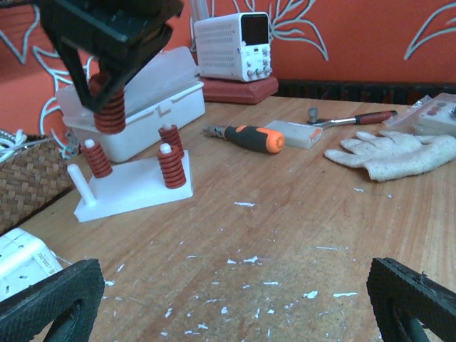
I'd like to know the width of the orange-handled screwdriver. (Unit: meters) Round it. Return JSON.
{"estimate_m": 0.04}
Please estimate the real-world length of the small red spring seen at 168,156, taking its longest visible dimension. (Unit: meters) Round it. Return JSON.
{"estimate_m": 0.06}
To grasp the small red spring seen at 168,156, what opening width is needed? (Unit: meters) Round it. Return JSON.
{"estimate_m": 0.03}
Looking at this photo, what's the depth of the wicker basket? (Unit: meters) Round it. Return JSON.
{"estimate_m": 0.39}
